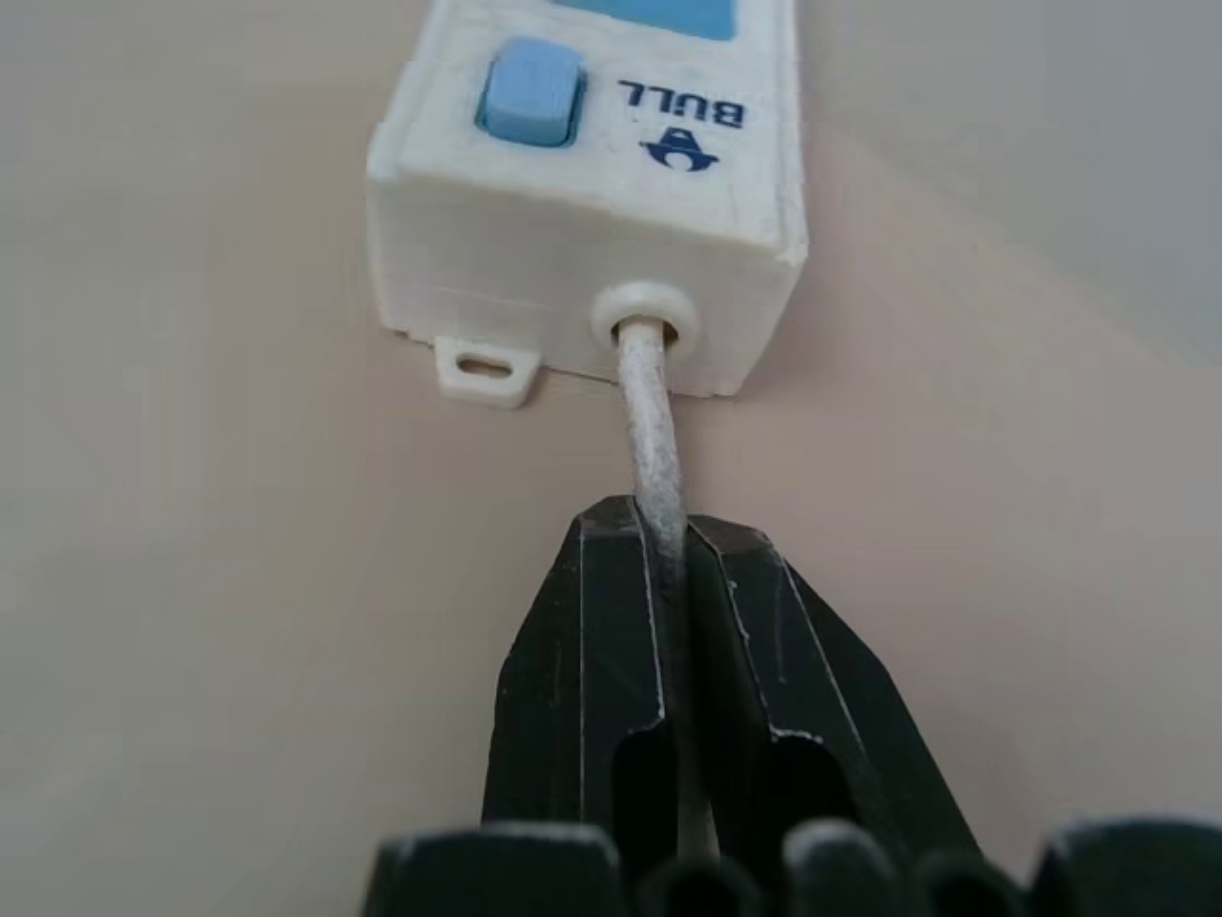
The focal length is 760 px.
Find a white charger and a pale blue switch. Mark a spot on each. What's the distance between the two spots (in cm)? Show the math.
White charger: pixel (587, 161), depth ≈ 10.9 cm
Pale blue switch: pixel (531, 94), depth ≈ 10.6 cm
Offset across the image ≈ 1.1 cm
Depth offset = 10.9 − 10.6 = 0.3 cm
Straight-line distance = √(offset across the image² + depth offset²) = √(1.1² + 0.3²) = 1.1 cm
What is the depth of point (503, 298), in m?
0.12
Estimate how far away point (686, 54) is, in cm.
13.0
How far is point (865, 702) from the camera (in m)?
0.07
